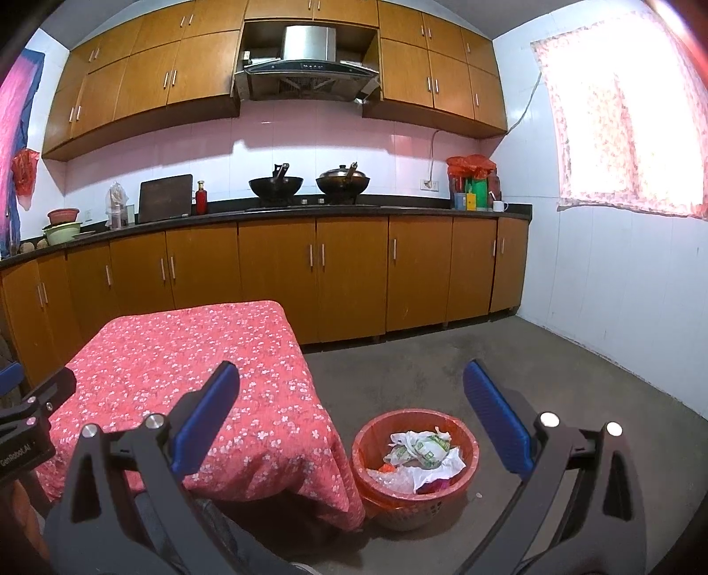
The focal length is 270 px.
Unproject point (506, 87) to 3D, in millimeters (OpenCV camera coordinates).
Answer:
(1292, -1684, 1528)

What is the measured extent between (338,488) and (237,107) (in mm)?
1954

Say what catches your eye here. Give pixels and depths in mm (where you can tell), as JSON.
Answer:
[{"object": "white-and-green plastic bag", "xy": [423, 449], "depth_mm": 530}, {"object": "white tiled wall", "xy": [620, 300]}, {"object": "orange bag", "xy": [386, 468], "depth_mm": 503}]

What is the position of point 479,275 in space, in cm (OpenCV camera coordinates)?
(83.3, -8.7, 165.2)

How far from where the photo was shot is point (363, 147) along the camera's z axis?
5.896 ft

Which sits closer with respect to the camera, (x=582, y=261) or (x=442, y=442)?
(x=442, y=442)

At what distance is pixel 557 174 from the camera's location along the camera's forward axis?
1.35m

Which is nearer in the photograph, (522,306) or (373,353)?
(373,353)

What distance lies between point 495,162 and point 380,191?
107.5 cm

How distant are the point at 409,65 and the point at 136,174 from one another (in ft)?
6.80

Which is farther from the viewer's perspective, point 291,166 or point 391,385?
point 291,166

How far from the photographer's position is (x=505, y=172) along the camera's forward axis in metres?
1.83

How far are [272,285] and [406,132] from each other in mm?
1561

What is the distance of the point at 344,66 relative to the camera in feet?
3.91

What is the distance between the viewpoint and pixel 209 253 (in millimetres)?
1176

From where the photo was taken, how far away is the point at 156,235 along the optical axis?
3.492ft

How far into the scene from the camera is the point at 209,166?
152.8 centimetres

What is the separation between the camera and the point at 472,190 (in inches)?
75.59
